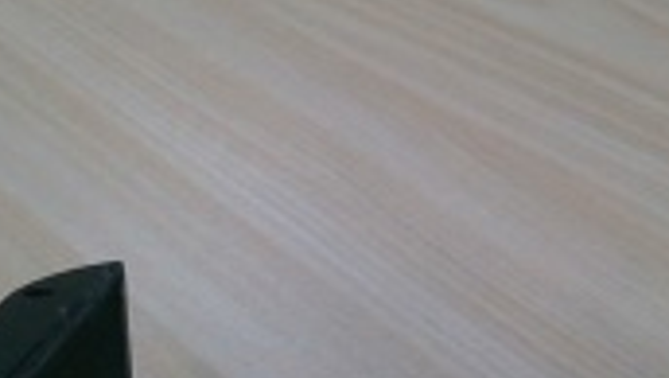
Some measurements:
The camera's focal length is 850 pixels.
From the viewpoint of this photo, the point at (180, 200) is 17.7 cm away.
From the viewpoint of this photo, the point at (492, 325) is 15.5 cm away.
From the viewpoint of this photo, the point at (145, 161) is 18.4 cm away.
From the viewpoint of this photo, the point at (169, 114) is 19.4 cm away.
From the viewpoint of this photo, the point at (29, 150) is 18.7 cm away.
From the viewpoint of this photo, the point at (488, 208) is 17.5 cm away.
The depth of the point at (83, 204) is 17.6 cm.
